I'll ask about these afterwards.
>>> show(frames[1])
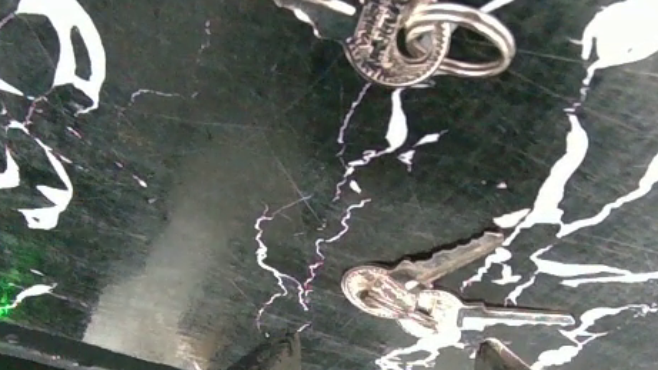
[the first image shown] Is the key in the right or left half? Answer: Right
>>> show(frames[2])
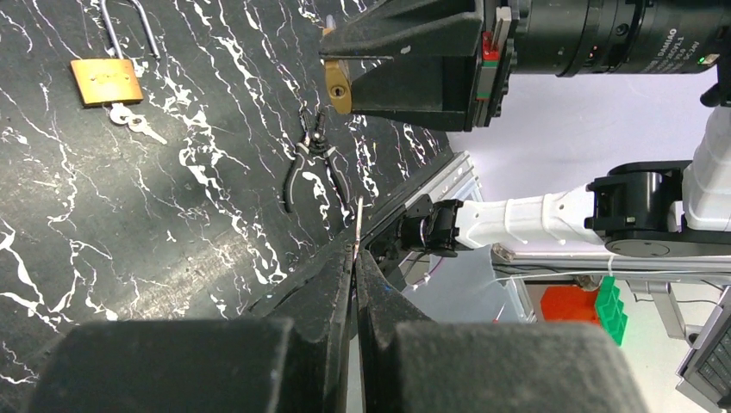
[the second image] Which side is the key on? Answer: Left
